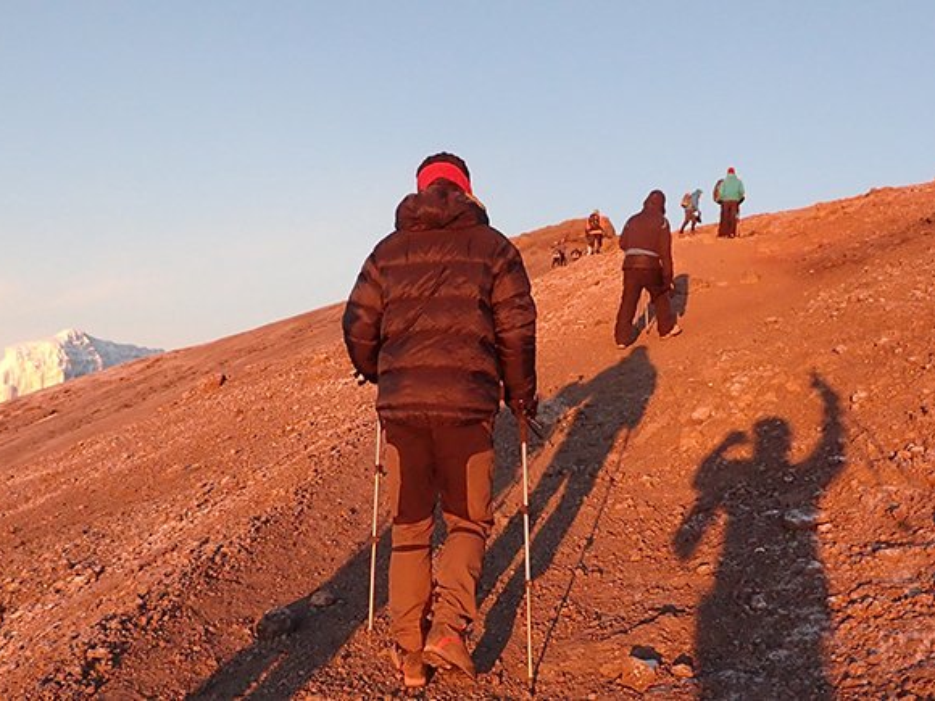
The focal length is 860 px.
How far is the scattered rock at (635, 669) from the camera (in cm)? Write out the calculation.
Edges: (601, 669), (661, 669)
Actual size ≈ 33.4 cm
Size in pixels = 661 - 601 = 60 px
Distance from the camera = focal length * actual size / size in pixels = 860 * 33.4 / 60 = 478.7 cm
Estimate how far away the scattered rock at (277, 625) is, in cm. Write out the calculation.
Edges: (252, 629), (297, 617)
Actual size ≈ 30.2 cm
Size in pixels = sqrt((297 - 252)^2 + (629 - 617)^2) = 47 px
Distance from the camera = focal length * actual size / size in pixels = 860 * 30.2 / 47 = 552.6 cm
